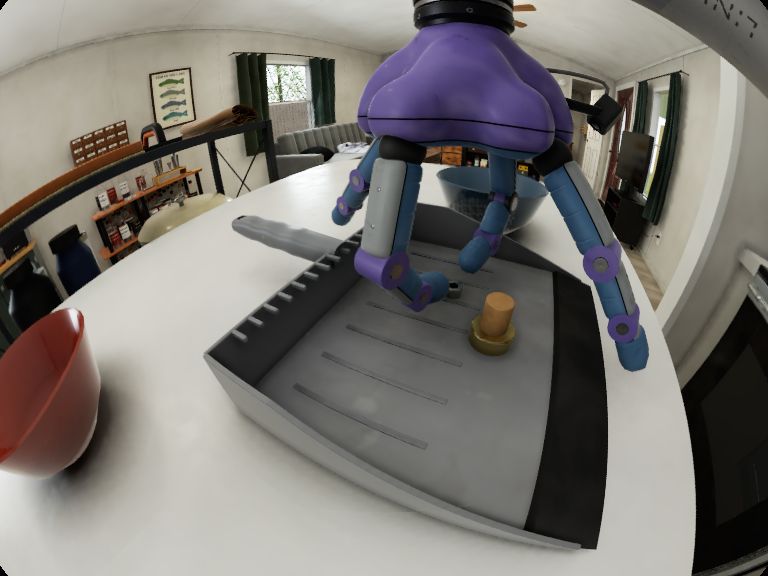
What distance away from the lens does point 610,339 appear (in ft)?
0.592

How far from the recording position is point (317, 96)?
3331 mm

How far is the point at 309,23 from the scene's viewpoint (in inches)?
94.49

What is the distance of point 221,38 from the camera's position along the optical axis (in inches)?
72.64

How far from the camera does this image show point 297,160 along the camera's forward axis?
9.418ft

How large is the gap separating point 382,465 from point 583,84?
7.797 meters

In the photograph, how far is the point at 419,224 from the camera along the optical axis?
30.0 centimetres

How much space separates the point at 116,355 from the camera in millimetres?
171

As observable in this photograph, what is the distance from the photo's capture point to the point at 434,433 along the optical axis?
13.3cm

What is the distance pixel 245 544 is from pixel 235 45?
375.3 centimetres

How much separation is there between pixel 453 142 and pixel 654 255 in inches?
125.91

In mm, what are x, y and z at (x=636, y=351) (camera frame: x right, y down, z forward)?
(146, 37, 117)

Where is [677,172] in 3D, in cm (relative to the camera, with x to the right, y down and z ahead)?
(268.3, -105.6, 145.2)

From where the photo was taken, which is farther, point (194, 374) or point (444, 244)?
point (444, 244)

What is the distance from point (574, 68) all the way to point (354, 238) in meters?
5.669

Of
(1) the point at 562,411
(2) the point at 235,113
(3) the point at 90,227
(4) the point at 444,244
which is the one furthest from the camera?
(3) the point at 90,227

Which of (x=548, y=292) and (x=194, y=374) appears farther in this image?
(x=548, y=292)

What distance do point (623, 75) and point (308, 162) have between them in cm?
490.9

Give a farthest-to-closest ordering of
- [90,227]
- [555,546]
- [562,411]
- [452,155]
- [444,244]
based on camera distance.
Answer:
[452,155], [90,227], [444,244], [562,411], [555,546]

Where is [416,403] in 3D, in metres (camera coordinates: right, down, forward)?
(0.018, 0.064, 0.149)

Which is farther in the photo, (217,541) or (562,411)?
(562,411)

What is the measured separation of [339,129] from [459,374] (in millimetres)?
4391

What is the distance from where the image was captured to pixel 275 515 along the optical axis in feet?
0.322
